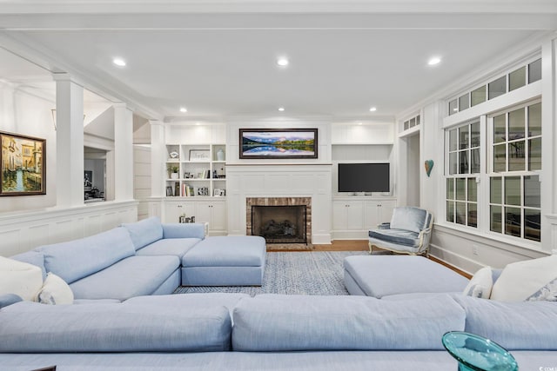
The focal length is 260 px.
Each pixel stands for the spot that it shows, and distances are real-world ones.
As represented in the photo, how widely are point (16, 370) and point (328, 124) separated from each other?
17.0 ft

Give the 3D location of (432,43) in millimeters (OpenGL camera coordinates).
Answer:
(1557, 1438, -2576)

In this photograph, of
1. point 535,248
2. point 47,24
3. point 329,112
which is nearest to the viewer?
point 47,24

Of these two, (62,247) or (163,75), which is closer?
(62,247)

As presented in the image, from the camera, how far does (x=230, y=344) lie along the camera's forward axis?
40.1 inches

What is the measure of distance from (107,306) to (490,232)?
399cm

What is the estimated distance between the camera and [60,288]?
5.20 ft

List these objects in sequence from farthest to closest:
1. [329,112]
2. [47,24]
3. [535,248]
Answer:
[329,112] > [535,248] > [47,24]

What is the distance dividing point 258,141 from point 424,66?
3.11 m

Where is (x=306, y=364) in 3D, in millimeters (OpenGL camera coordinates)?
(100, -632, -900)

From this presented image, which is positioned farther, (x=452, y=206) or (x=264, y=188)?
(x=264, y=188)

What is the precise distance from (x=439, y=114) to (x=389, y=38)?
7.00 ft

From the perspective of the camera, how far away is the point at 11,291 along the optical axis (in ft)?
4.64

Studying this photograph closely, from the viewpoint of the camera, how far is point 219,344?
977 millimetres

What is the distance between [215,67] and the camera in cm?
311

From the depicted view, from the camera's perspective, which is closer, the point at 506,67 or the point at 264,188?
the point at 506,67

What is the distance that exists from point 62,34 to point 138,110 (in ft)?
7.32

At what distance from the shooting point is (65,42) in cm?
256

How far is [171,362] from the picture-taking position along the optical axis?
35.7 inches

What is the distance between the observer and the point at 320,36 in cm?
246

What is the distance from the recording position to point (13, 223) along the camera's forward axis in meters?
2.37

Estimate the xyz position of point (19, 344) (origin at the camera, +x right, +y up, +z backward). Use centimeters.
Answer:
(-95, -58, -94)

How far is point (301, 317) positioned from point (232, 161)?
456cm
